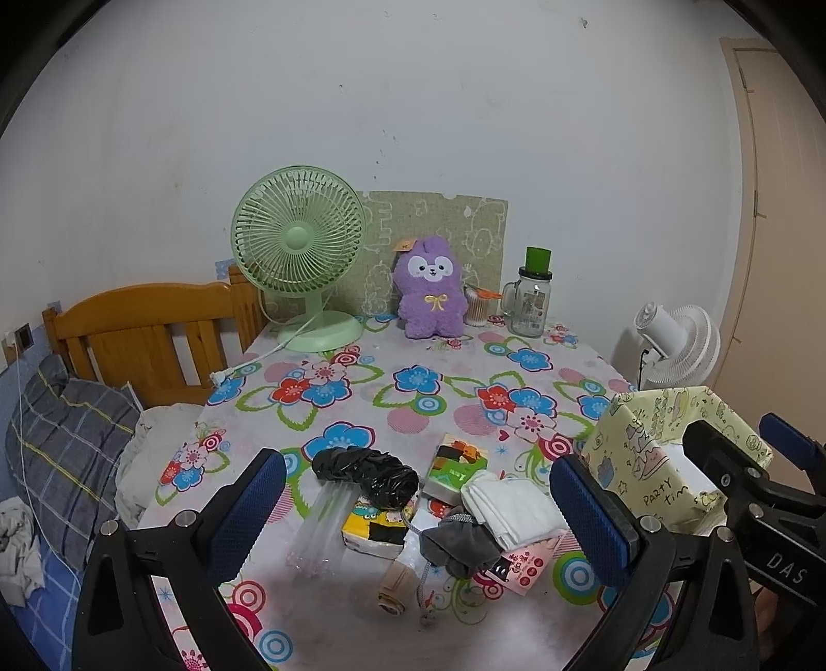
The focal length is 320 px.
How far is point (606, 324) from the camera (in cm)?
82.0
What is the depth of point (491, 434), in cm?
37.4
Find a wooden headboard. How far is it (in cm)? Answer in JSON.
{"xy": [147, 350], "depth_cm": 63.9}
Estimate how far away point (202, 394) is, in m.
0.723
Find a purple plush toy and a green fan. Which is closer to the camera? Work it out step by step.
Purple plush toy: pixel (428, 273), depth ≈ 60.3 cm
Green fan: pixel (297, 234), depth ≈ 41.2 cm
Comparison: 41.2 < 60.3
Answer: green fan
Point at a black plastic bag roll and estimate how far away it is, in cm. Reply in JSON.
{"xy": [385, 481], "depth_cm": 24.0}
